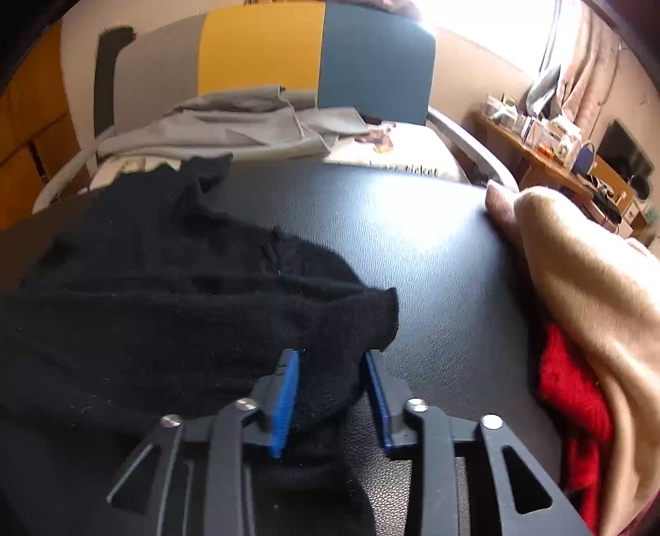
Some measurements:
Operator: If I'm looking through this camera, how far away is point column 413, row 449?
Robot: About 6.3 centimeters.
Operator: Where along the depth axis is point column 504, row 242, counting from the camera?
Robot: The depth is 26.2 centimeters.
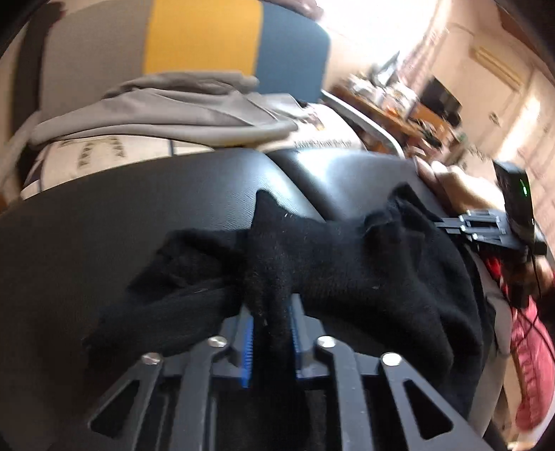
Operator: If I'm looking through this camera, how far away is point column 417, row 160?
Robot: About 50.1 centimeters.
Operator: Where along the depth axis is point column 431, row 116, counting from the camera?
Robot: The depth is 160.7 centimeters.
